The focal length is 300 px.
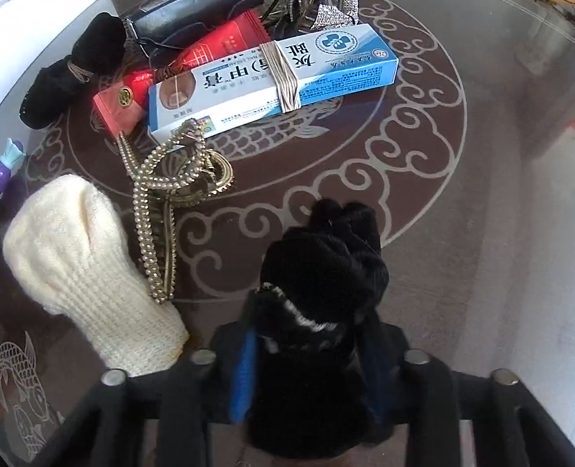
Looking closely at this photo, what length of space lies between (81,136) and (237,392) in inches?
8.12

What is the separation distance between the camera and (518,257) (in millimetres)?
129

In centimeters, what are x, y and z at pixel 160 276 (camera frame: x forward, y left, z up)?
(12.5, 5.6, -1.9)

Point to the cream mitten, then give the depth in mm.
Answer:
[84, 277], 108 mm

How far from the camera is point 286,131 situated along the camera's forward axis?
162mm

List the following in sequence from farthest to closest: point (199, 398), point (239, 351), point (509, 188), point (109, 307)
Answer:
point (509, 188), point (109, 307), point (239, 351), point (199, 398)

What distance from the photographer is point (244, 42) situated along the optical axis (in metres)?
0.169

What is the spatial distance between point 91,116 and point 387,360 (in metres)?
0.241

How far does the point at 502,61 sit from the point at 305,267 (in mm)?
250

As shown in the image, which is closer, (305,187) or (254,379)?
(254,379)

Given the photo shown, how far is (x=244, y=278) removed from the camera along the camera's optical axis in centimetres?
13.8

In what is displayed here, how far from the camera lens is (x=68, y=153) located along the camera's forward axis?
6.84 inches

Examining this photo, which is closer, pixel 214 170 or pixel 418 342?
pixel 418 342

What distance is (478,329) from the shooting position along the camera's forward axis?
0.120 m

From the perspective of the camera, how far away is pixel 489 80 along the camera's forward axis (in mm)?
171

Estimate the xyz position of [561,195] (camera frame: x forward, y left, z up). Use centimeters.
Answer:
(13.8, -18.0, 2.3)

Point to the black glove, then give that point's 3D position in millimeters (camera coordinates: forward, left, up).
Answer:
(317,316), at (98, -10, -28)

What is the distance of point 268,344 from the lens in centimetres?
10.1

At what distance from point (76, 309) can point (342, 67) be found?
0.174 m
